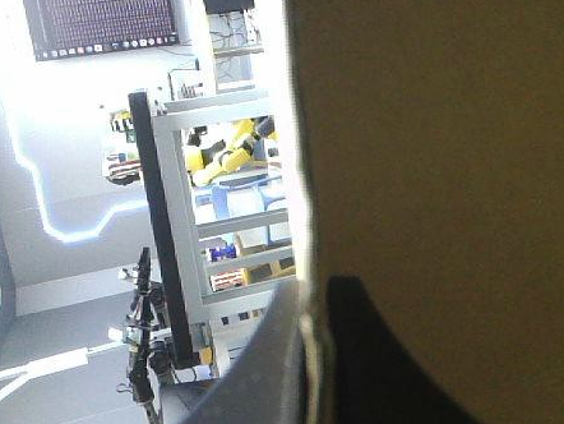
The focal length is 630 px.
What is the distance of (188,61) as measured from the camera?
488.1 centimetres

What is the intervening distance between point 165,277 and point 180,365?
28.1 centimetres

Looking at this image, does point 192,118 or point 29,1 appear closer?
point 192,118

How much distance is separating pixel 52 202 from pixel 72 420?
165.4 centimetres

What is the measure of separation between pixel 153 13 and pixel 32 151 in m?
1.37

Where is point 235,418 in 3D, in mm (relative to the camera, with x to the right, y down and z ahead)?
(-5, 24, 76)

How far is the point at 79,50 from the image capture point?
4.66 m

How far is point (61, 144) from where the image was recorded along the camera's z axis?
485.2cm

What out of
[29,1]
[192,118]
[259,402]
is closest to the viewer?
[259,402]

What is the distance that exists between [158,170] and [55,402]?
292.9cm

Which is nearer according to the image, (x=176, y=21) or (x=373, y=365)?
(x=373, y=365)

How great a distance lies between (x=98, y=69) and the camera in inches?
186.55

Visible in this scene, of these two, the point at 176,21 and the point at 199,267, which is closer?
the point at 199,267

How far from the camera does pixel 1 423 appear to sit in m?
4.16

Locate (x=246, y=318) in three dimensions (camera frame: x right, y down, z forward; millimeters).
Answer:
(-112, 343, 2088)

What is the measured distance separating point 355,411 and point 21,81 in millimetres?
5062

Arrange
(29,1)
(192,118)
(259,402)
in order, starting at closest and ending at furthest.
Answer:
(259,402) → (192,118) → (29,1)

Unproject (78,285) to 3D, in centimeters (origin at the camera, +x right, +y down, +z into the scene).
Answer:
(-159.8, 56.9, 516.4)

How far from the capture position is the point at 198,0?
3762mm

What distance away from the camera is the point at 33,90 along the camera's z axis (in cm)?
469.9

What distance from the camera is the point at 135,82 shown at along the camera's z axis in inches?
190.48

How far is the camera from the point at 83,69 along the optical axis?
15.483 ft

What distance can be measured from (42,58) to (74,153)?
2.422 ft
